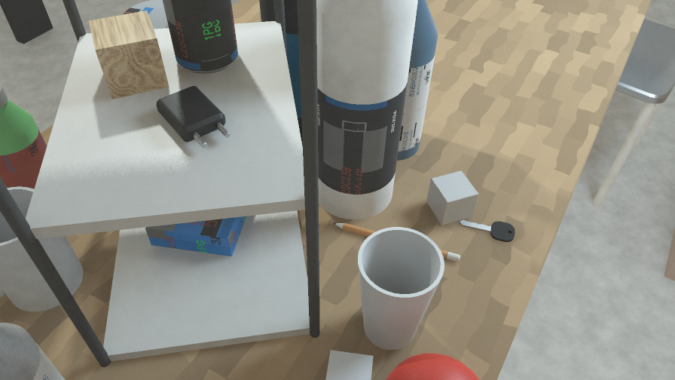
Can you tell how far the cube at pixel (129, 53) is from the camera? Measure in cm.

41.5 cm.

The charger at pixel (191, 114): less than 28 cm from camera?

No.

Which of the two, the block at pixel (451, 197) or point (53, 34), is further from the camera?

Point (53, 34).

